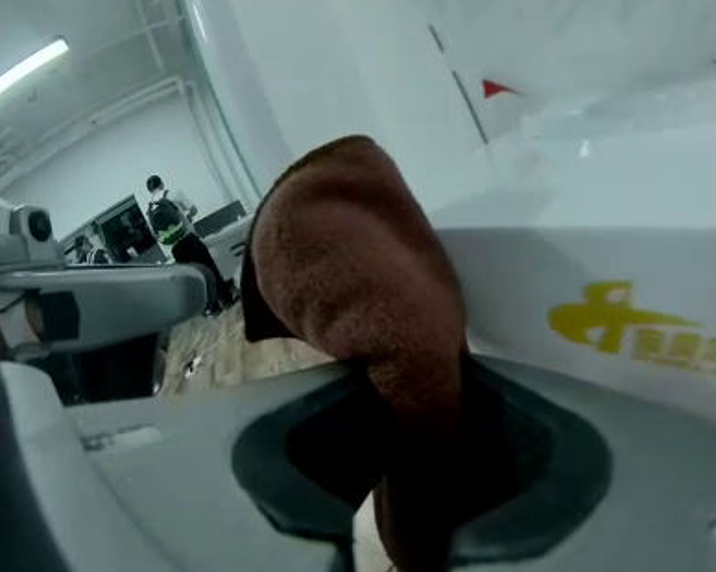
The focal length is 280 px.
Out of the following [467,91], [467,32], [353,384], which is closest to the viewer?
[353,384]

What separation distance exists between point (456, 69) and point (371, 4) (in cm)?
22.2

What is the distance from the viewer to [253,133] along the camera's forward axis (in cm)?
48.9

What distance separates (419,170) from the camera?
54.1 centimetres

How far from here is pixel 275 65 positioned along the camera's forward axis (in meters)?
0.451

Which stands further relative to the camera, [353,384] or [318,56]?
[318,56]

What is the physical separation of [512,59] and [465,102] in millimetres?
105

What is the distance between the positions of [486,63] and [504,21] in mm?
63

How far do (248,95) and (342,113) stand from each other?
196 mm

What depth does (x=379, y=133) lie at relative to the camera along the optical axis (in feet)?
1.841

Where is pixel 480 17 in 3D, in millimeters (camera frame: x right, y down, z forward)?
(136, -326, 216)

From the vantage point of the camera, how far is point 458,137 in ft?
1.271

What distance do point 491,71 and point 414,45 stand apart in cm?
15.5

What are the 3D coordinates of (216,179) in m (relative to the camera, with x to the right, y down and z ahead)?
(-2.044, -1.379, 3.686)

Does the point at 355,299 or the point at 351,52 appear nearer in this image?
the point at 355,299

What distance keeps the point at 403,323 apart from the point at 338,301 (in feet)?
0.074

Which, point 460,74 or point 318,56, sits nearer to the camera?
point 460,74

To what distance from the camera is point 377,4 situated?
32.5 centimetres

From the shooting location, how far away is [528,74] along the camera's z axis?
0.223m

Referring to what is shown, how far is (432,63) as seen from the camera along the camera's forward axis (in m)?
0.327

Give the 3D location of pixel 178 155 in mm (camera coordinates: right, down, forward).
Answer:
(-2564, -1610, 3400)

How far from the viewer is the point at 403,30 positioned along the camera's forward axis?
12.79 inches

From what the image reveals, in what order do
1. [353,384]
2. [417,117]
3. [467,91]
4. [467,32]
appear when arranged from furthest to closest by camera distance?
[417,117] → [467,91] → [467,32] → [353,384]
